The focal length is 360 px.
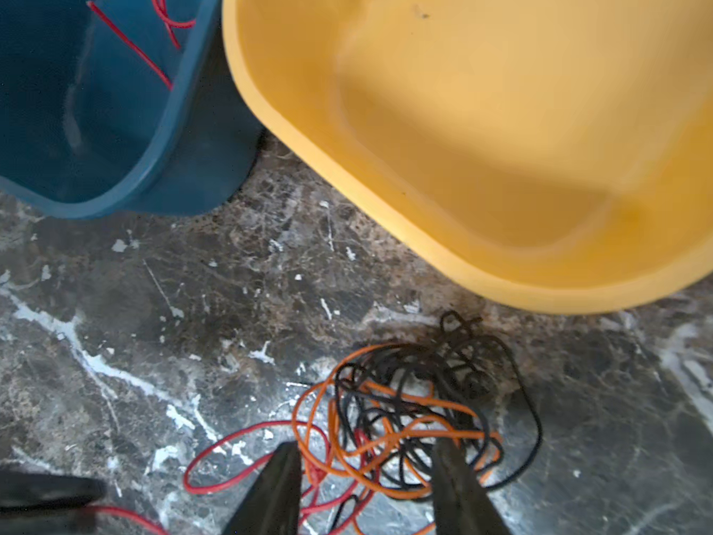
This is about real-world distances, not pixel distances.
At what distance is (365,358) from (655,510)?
11.9cm

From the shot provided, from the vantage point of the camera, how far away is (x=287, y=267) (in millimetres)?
180

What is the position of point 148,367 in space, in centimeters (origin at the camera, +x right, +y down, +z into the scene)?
(-11.6, 5.2, 20.5)

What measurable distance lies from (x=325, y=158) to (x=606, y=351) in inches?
4.96

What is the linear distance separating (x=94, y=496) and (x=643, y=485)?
185mm

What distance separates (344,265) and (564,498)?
0.13 m

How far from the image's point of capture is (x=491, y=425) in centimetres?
14.9

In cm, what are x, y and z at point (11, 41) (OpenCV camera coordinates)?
(-18.3, -11.3, 19.1)

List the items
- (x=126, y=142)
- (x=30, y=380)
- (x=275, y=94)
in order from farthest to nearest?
(x=30, y=380) > (x=126, y=142) > (x=275, y=94)

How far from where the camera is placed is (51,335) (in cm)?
23.0

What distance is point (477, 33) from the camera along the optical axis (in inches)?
5.92

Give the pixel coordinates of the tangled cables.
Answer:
[408, 414]

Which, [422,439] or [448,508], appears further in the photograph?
[422,439]

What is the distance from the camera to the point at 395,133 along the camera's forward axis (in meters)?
0.16

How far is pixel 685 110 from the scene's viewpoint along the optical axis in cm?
12.3

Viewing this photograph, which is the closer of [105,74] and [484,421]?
[484,421]

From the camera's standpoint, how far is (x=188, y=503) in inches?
7.66

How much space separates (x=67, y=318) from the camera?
0.23 m
